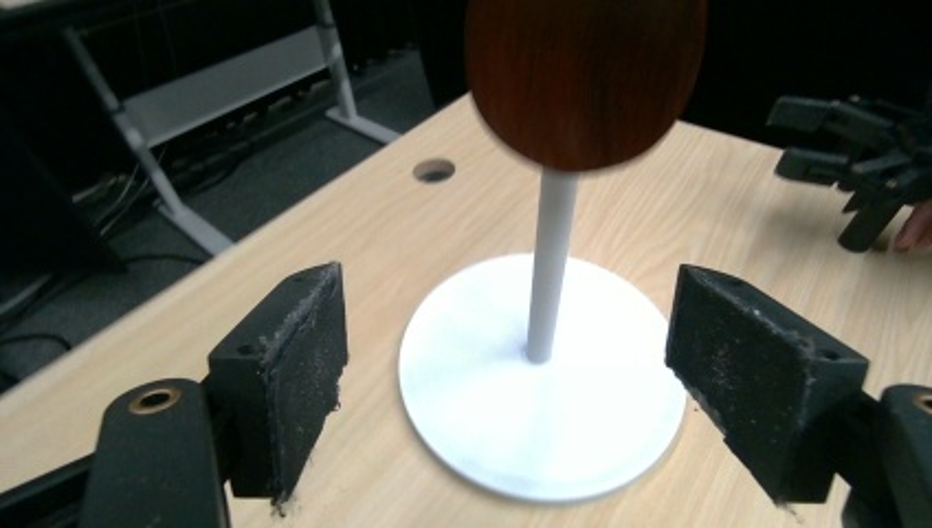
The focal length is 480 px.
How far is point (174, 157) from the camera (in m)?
1.88
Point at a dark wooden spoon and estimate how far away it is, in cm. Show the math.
Position in the image: (583, 64)
Opposite edges: (471, 85), (691, 85)
Apparent span = 691 - 471 = 220 px
Real span ~ 8.1 cm
Depth = focal length * real span / apparent span = 480 * 8.1 / 220 = 17.7 cm
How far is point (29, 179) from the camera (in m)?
1.08
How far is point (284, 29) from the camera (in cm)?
205.1
